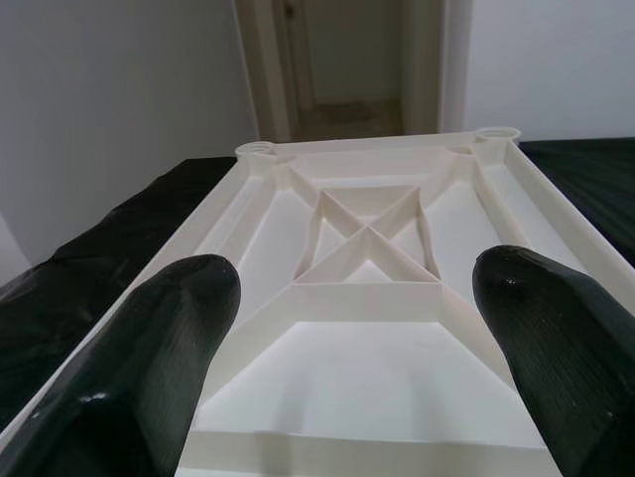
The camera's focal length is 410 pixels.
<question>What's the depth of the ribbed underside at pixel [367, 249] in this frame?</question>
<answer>Roughly 30.9 cm from the viewpoint.</answer>
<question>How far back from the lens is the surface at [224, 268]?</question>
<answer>About 9.5 cm.</answer>
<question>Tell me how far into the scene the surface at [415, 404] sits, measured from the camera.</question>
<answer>Around 19.7 cm.</answer>
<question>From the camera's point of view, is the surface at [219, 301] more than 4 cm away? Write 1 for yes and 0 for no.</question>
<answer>1</answer>
